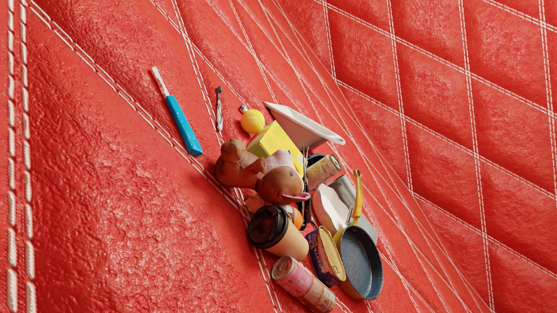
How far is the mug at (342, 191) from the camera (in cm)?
132.8
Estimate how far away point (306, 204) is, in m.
0.987
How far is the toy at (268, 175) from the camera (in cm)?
82.0
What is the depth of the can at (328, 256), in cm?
97.5
